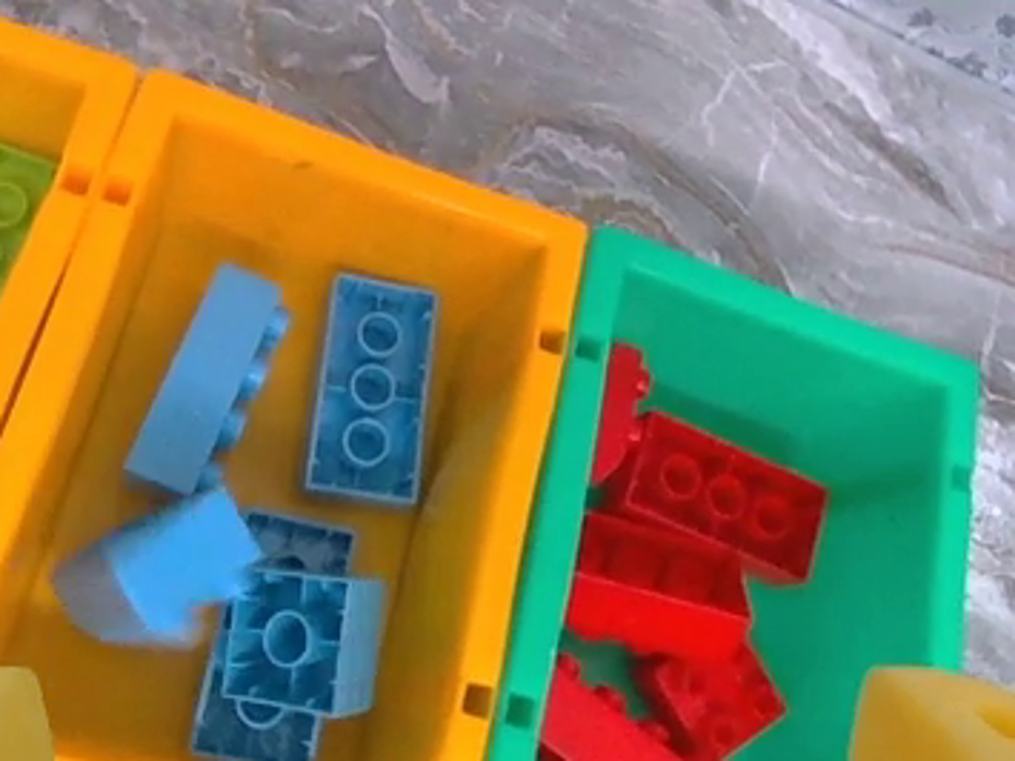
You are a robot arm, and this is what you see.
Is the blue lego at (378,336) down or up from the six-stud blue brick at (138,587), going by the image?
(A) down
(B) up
(B)
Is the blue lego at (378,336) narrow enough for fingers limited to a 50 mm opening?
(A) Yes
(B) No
(A)
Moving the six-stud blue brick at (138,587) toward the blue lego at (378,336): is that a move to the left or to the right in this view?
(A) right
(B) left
(A)
